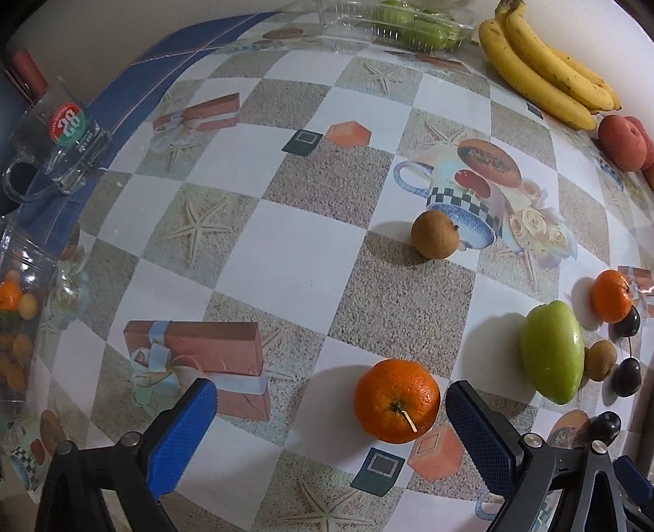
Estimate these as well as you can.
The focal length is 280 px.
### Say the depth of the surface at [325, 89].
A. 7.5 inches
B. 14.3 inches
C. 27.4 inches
A

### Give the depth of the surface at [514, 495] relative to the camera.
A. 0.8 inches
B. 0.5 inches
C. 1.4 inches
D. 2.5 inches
C

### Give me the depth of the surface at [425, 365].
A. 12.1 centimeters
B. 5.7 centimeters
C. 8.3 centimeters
A

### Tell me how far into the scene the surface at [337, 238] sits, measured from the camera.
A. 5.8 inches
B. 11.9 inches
A

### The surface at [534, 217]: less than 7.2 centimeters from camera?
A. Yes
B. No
B

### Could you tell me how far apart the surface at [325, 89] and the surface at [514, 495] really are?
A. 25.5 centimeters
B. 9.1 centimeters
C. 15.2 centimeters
A

